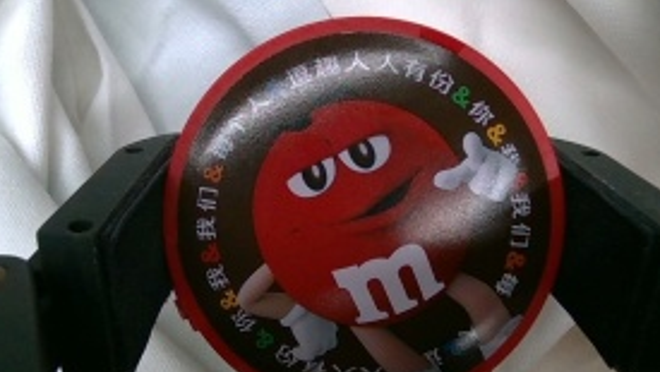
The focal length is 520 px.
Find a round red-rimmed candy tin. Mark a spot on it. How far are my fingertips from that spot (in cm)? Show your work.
Where the fingertips would meet: pixel (368, 200), depth ≈ 11.2 cm
Round red-rimmed candy tin: pixel (366, 183), depth ≈ 7.3 cm
Forward = object depth − fingertip depth = 7.3 − 11.2 = -3.9 cm
Right of the fingertips ≈ -0.4 cm
Down from the fingertips ≈ -0.5 cm
Distance = √(forward² + right² + down²) = √((-3.9)² + (-0.4)² + (-0.5)²) = 4.0 cm
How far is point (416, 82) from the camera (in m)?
0.073
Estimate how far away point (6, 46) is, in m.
0.140
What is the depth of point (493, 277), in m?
0.073
